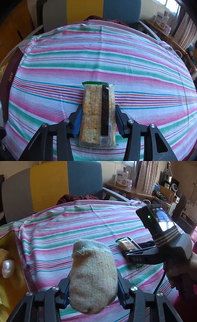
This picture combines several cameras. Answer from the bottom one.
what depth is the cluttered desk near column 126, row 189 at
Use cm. 93.7 cm
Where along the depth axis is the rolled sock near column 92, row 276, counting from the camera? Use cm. 8.3 cm
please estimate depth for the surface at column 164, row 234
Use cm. 11.6 cm
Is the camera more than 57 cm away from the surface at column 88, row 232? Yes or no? No
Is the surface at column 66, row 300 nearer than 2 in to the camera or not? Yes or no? No
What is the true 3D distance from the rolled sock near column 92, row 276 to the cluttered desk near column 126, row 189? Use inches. 44.4 in
